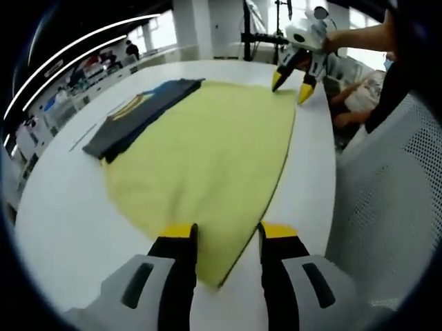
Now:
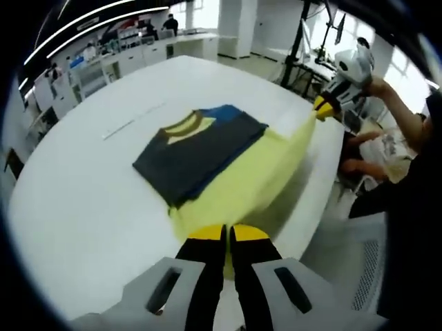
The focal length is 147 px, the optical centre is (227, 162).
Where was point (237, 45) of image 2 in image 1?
[199, 51]
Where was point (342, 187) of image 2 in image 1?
[341, 151]
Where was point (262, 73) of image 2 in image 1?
hidden
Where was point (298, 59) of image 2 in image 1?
[252, 34]
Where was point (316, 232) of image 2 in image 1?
[339, 170]
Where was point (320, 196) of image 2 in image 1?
[322, 128]
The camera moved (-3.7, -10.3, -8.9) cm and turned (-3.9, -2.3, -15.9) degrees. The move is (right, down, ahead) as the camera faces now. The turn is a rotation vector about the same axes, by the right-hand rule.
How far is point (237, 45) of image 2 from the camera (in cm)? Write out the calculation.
Same point in image 1: (199, 51)
Lens distortion: too large to triangulate
Depth ≈ 301.5 cm
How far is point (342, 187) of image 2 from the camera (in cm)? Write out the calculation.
Same point in image 1: (341, 151)
Lens distortion: too large to triangulate
Depth ≈ 97.1 cm
